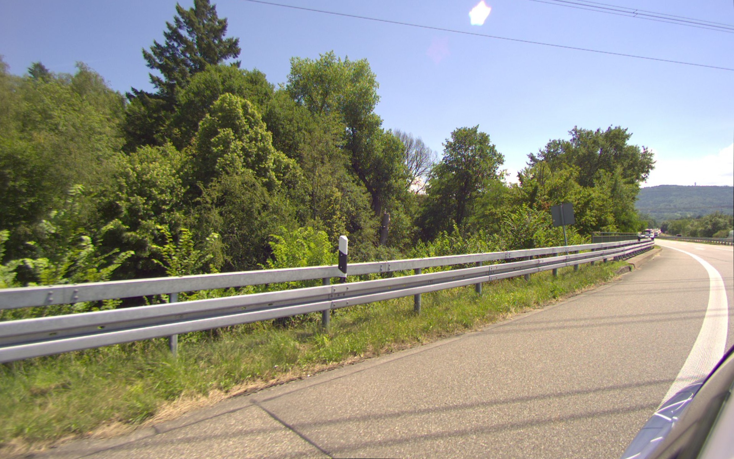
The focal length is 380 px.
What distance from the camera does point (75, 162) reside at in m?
22.5

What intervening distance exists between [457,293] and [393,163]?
37.4 metres

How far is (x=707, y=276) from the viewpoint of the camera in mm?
12220

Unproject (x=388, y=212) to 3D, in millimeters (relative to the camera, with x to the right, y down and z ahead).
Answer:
(3208, -1460, 45997)

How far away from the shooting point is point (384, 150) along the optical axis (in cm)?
4908

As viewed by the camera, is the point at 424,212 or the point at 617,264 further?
the point at 424,212

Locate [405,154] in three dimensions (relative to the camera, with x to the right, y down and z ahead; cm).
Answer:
(715, -1115, 6233)

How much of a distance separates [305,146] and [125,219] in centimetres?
1231

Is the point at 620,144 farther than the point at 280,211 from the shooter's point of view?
Yes

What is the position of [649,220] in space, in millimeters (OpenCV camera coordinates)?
(27248, -469, 36021)

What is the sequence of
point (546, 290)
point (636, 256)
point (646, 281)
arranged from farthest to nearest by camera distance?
point (636, 256) > point (646, 281) > point (546, 290)

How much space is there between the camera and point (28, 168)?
71.6 ft

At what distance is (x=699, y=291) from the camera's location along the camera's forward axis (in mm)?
9220

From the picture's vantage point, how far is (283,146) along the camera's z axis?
41010 millimetres

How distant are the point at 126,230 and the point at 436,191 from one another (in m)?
40.1

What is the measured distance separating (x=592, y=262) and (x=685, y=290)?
4.77m

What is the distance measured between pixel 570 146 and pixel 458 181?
51.1 feet

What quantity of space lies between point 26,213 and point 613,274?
30.1 m

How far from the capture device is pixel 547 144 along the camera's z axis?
5459 cm

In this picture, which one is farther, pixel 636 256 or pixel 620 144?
pixel 620 144

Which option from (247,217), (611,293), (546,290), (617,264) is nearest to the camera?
(546,290)

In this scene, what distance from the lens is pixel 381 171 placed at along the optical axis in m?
48.8

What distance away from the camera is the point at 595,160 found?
48972 millimetres
